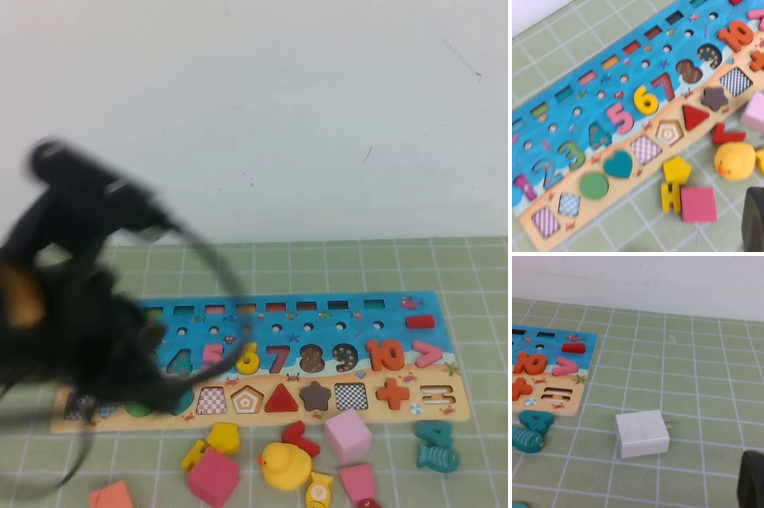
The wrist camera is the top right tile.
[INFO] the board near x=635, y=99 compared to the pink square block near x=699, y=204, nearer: the pink square block
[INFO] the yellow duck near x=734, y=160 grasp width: 2 in
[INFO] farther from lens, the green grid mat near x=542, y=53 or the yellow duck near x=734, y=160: the green grid mat
